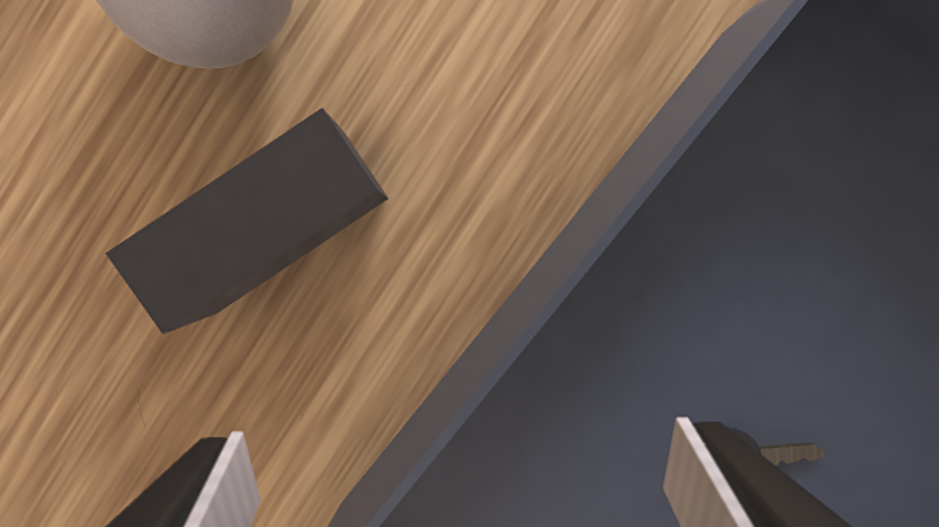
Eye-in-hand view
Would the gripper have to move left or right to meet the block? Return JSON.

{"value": "left"}

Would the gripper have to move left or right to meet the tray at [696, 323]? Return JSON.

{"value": "right"}

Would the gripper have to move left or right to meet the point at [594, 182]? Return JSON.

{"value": "right"}

